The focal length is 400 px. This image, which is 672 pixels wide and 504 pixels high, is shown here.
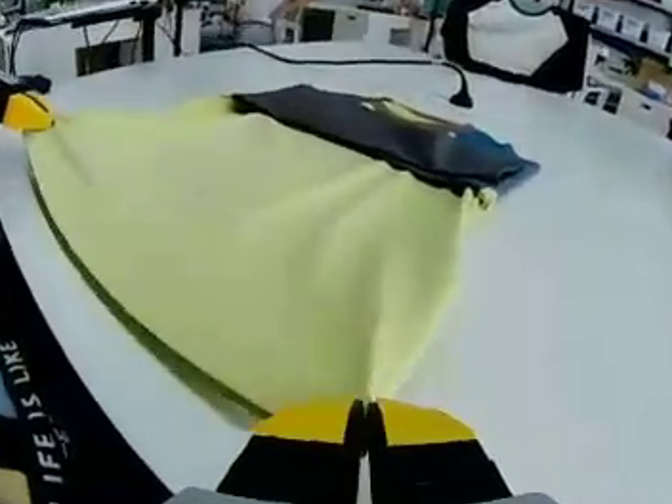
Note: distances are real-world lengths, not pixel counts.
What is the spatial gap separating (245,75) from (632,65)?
3220 millimetres

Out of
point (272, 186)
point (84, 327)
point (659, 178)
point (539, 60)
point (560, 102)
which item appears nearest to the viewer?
point (84, 327)

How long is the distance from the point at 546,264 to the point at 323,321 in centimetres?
16.6

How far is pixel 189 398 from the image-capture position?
15.0 centimetres

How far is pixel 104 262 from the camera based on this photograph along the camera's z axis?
0.664 feet

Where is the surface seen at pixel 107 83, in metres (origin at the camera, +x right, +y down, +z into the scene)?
(-0.370, -0.257, 0.527)

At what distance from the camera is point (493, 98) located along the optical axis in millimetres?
686

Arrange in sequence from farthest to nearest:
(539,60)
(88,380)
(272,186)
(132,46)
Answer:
1. (132,46)
2. (539,60)
3. (272,186)
4. (88,380)

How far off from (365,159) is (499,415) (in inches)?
9.92

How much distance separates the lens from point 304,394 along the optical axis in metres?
0.155

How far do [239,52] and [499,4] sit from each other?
0.834 metres

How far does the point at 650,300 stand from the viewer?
0.224 m

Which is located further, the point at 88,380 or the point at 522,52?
the point at 522,52

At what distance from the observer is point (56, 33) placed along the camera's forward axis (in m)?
1.421

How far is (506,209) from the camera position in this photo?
1.017ft

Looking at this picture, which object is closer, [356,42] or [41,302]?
[41,302]

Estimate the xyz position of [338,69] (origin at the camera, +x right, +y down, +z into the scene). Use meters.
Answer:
(0.002, -0.339, 0.699)

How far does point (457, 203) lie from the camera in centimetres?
29.2

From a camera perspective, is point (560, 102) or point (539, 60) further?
point (539, 60)

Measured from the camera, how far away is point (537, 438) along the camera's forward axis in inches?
5.70

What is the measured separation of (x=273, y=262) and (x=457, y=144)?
27.0 cm

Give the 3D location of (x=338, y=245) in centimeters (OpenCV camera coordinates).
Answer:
(0.2, -0.4, 23.7)

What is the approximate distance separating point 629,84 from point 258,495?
313.5 centimetres
